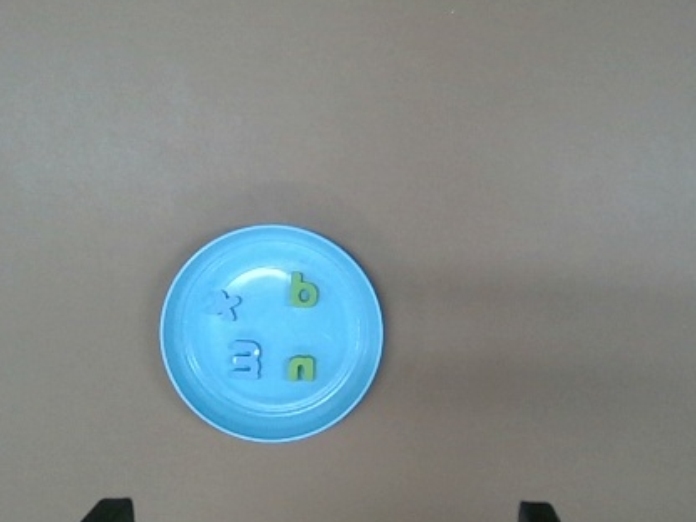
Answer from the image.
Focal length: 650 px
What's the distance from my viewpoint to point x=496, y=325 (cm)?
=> About 62.0 centimetres
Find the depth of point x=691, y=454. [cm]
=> About 63.9 centimetres
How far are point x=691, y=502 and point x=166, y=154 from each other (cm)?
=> About 62.4 centimetres
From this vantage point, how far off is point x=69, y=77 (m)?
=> About 0.584 metres
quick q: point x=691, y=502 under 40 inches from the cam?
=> Yes
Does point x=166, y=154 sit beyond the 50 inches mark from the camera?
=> No
